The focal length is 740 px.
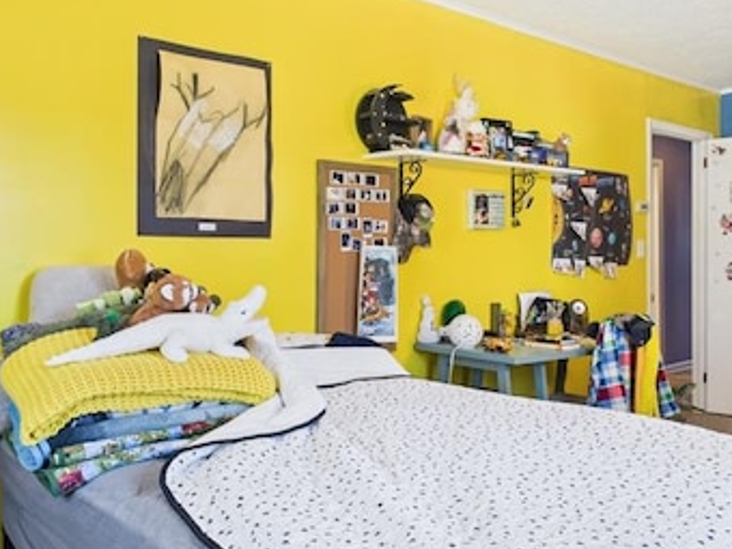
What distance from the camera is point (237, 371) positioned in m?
1.80

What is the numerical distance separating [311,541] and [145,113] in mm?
1804

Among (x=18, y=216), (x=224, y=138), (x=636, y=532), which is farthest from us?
(x=224, y=138)

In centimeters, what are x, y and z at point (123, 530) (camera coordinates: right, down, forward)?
(-43, 45, 136)

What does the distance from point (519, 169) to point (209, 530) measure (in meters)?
2.88

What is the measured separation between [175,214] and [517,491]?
5.42ft

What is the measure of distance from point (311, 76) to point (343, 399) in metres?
1.46

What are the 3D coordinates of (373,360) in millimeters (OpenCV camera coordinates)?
(25, 285, 2533)

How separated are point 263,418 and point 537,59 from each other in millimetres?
3026

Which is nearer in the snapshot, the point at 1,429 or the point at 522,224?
the point at 1,429

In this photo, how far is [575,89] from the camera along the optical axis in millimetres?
4271

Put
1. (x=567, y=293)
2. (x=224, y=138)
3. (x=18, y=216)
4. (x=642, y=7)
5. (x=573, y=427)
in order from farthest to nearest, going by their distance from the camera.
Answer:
1. (x=567, y=293)
2. (x=642, y=7)
3. (x=224, y=138)
4. (x=18, y=216)
5. (x=573, y=427)

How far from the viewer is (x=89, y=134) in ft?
7.85

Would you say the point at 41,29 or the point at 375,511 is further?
the point at 41,29

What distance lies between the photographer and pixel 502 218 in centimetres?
385

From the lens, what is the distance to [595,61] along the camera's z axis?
14.4 ft

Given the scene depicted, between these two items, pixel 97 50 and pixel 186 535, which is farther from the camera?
pixel 97 50

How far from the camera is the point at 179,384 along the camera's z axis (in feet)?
5.49

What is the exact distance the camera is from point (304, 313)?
3007 mm

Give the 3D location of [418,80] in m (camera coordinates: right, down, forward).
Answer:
(0.25, -0.92, 3.42)

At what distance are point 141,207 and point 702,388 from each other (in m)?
4.36

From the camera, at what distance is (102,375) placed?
1613 millimetres

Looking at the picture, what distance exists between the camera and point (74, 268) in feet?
7.50
